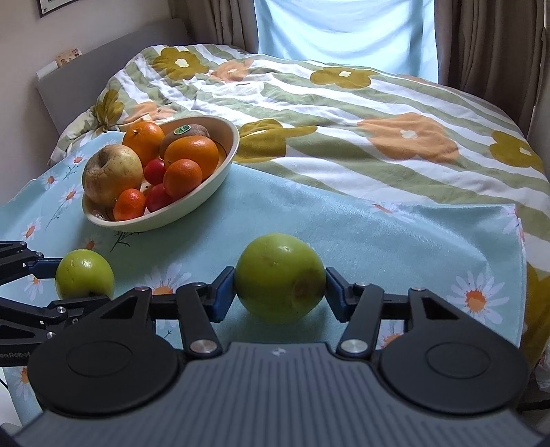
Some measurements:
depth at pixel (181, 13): 1301 millimetres
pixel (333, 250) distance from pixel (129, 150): 229 millimetres
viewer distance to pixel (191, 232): 225 millimetres
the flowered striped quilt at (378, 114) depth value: 693 millimetres
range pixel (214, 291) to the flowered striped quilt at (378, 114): 753 millimetres
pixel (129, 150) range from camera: 237 millimetres
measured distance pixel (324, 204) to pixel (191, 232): 124 millimetres
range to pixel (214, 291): 103 millimetres
